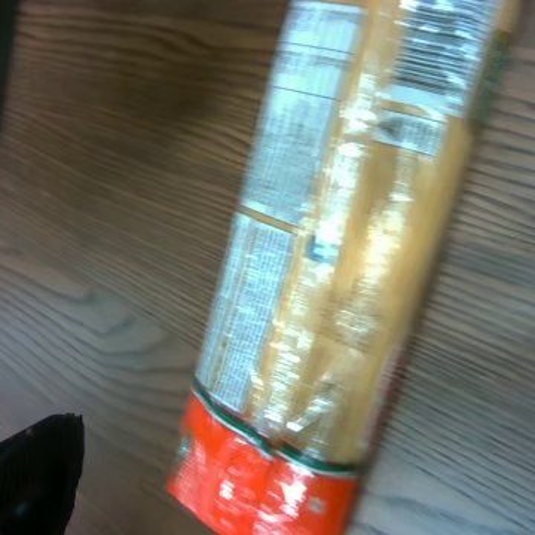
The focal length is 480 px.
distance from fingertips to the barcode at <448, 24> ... 13.5 centimetres
